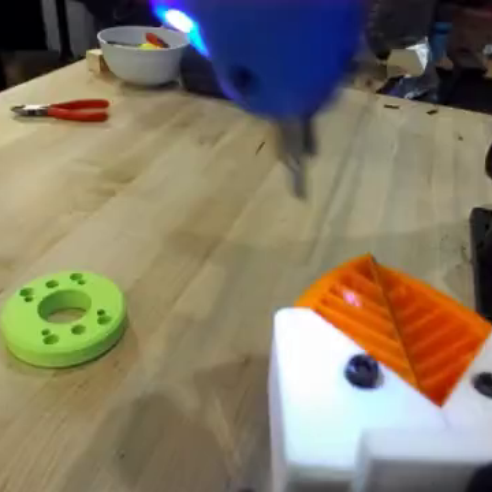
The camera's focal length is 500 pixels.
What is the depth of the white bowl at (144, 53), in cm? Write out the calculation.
Actual span ≈ 13.0 cm
Edges: (101, 56), (182, 56)
Span in pixels = 182 − 101 = 81 px
Distance from the camera = focal length × actual span / span in pixels = 500 × 13.0 / 81 = 80.2 cm
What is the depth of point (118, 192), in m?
0.555
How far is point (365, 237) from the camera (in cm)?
52.2
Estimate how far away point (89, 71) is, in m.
0.884
